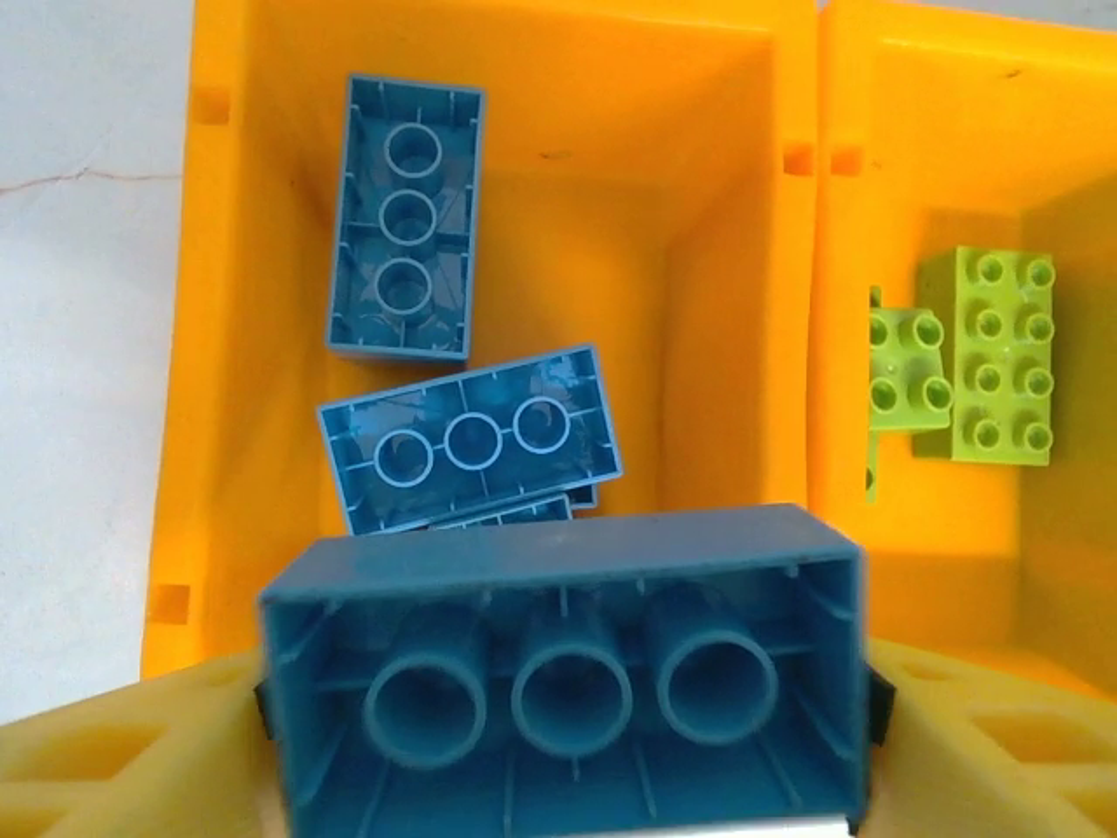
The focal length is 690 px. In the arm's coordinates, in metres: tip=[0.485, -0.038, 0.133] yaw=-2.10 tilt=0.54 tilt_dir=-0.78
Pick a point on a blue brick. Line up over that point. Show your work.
Blue brick: pixel (568, 611)
Spot straight below the gripper: (570, 673)
Offset right in the image ~ -0.003 m
Offset up in the image ~ 0.012 m
Image right, in the arm's axes = (cos(yaw), sin(yaw)) = (cos(-2.10), sin(-2.10)) = (-0.505, -0.863)
Image up, in the arm's axes = (-sin(yaw), cos(yaw)) = (0.863, -0.505)
Move = offset right * image right + offset up * image up = -0.003 * (-0.505, -0.863) + 0.012 * (0.863, -0.505) = (0.012, -0.003) m
Goal = tip + move = (0.485, -0.038) + (0.012, -0.003) = (0.497, -0.041) m
Length of the move = sqrt(0.012**2 + (-0.003)**2) = 0.012 m
Lined up to begin with (within 0.02 m)? 0.012 < 0.02, so yes
